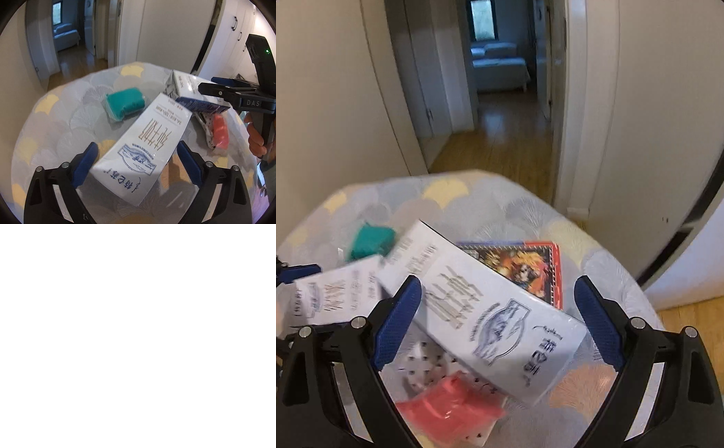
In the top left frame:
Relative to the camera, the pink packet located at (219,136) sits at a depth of 0.129 m.
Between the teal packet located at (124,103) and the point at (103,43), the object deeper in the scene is the point at (103,43).
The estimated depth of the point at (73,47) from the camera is 2.268 m.
